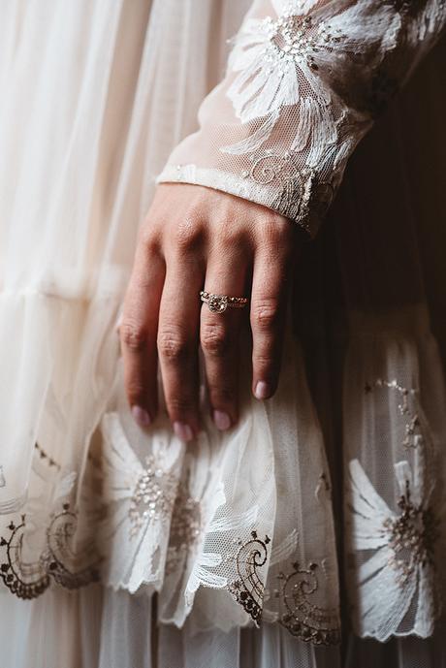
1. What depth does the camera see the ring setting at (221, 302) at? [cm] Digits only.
36.1
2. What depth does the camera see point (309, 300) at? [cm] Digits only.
40.8
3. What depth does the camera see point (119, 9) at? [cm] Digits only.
38.9
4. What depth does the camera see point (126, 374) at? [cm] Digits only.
38.1
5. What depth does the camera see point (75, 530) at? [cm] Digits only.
36.9
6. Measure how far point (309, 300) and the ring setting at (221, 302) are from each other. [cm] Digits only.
6.2
